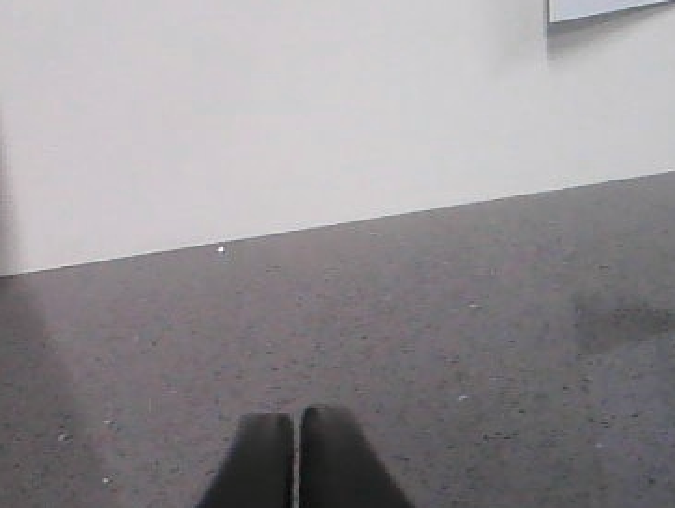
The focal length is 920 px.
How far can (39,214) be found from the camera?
670 millimetres

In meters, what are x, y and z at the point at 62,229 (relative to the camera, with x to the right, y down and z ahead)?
(-0.205, -0.018, 0.674)

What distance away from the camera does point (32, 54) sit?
24.80 inches

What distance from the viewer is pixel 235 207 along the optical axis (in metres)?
0.666

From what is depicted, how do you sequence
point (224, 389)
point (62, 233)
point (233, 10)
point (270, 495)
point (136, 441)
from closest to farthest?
point (270, 495) → point (136, 441) → point (224, 389) → point (233, 10) → point (62, 233)

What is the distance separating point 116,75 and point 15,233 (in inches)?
5.73

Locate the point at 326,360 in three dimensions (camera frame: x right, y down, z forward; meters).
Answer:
(-0.006, 0.052, 0.451)

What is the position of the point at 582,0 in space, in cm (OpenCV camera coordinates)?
(15.7, -16.3, 59.9)

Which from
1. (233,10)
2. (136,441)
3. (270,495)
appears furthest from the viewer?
(233,10)

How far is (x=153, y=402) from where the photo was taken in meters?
0.437

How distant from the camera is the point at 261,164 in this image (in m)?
0.654

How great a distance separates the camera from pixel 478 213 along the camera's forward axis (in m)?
0.634

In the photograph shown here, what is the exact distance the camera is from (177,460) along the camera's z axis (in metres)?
0.382

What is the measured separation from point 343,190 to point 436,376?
265mm

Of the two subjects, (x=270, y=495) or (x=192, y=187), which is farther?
(x=192, y=187)

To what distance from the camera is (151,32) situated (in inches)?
24.54

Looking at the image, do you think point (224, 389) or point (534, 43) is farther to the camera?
point (534, 43)

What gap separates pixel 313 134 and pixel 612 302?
0.261m

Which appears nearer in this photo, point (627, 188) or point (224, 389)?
point (224, 389)

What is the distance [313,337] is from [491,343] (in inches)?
3.67

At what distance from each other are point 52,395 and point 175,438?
0.097 m

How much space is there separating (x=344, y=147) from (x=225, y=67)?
100mm

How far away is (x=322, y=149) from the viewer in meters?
0.650
